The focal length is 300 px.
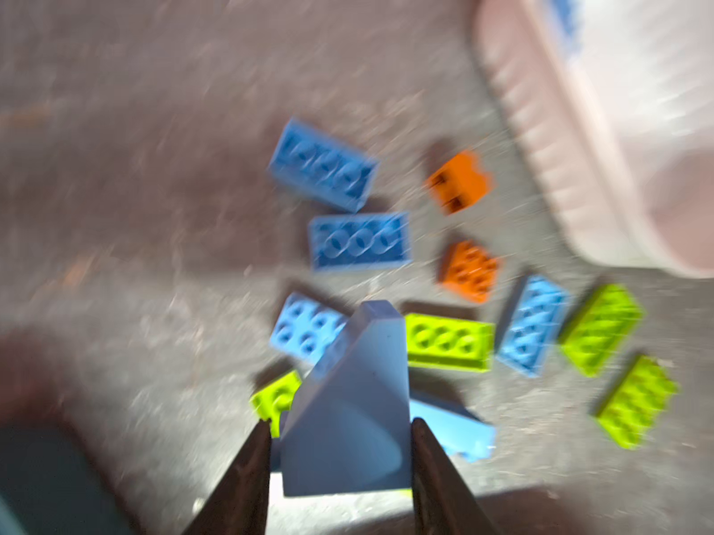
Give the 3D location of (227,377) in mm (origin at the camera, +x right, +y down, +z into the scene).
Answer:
(-88, 69, 198)

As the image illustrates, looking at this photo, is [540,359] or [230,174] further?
[540,359]

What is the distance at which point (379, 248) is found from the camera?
205mm

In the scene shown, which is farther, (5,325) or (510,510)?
(510,510)

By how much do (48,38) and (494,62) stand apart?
30.9 centimetres

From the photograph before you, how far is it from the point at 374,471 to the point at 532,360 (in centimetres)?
19.3

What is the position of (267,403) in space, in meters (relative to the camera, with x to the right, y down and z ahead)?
(-0.058, 0.082, 0.192)

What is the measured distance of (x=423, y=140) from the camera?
0.769 feet

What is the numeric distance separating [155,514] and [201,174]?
209 millimetres

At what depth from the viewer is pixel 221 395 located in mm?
197

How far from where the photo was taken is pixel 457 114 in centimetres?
24.1

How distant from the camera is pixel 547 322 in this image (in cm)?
23.8

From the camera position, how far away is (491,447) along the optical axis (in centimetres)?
23.3

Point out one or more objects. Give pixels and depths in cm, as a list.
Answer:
- blue wedge-shaped lego (355, 393): 8.5 cm

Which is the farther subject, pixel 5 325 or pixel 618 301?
pixel 618 301

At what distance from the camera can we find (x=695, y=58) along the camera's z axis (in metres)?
0.246

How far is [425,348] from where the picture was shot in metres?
0.216

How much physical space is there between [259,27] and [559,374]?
335mm
